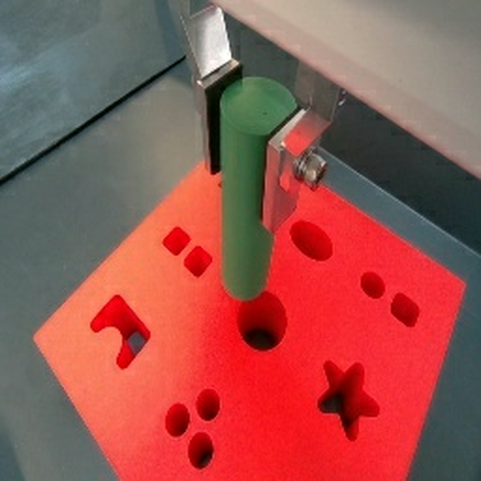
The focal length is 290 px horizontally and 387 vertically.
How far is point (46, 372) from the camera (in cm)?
24.6
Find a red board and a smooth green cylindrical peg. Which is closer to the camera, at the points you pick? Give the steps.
Red board: at (333, 371), depth ≈ 19.8 cm
Smooth green cylindrical peg: at (252, 109), depth ≈ 12.4 cm
Compare the depths: 12.4 < 19.8
Answer: smooth green cylindrical peg
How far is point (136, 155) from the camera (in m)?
0.370
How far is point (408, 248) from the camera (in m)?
0.236
